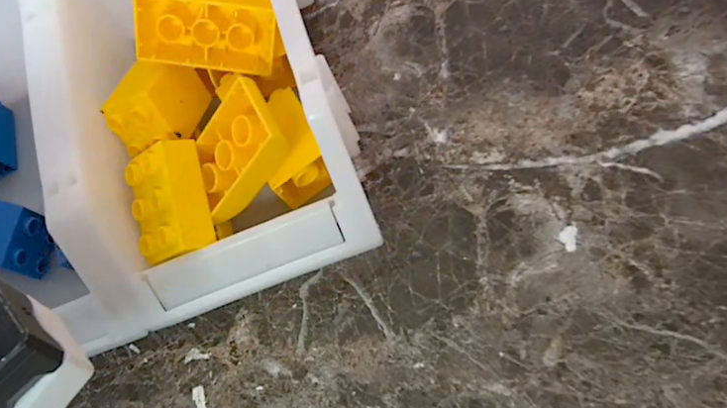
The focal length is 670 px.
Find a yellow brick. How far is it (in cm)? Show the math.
Position in the image: (160, 175)
Opposite edges: (156, 143), (181, 254)
Size in the image = sqrt((181 - 156)^2 + (254 - 143)^2) = 114 px
True size ≈ 4.8 cm
Distance = focal length * true size / size in the image = 670 * 4.8 / 114 = 28.2 cm
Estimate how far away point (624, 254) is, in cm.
29.1
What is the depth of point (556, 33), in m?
0.326
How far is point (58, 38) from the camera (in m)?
0.311
